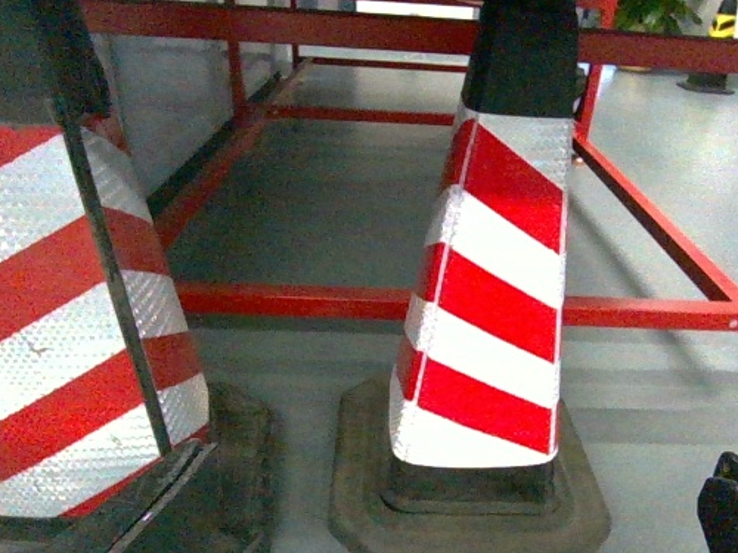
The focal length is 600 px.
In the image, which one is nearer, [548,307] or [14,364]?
[14,364]

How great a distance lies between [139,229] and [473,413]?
409 mm

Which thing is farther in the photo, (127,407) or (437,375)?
(437,375)

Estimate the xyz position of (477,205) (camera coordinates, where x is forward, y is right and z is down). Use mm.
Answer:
(598, 109, -71)

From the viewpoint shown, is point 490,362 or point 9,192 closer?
point 9,192

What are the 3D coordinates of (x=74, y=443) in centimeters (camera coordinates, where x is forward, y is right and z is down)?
(58.4, -28.3, 16.2)

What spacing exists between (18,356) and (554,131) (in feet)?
1.76

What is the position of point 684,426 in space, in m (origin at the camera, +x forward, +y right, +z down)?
(0.919, 0.518, 0.248)

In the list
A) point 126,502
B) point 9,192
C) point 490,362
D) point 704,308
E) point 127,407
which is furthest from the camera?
point 704,308

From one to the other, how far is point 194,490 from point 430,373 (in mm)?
583

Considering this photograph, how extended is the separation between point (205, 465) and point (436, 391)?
589 millimetres

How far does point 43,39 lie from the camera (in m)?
0.46

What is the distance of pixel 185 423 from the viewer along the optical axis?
0.67 metres

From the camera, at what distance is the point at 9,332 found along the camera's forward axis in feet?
1.78

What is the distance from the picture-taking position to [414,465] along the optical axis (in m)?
0.71

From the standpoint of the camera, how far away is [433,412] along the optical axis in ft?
2.23

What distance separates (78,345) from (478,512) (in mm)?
491

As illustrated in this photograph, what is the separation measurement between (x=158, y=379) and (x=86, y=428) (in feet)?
0.26

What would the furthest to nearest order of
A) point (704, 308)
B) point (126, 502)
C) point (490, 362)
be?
point (704, 308) > point (490, 362) > point (126, 502)

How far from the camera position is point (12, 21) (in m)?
0.45

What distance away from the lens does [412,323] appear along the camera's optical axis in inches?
27.39

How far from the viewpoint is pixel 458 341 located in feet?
2.13

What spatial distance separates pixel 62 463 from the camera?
589mm
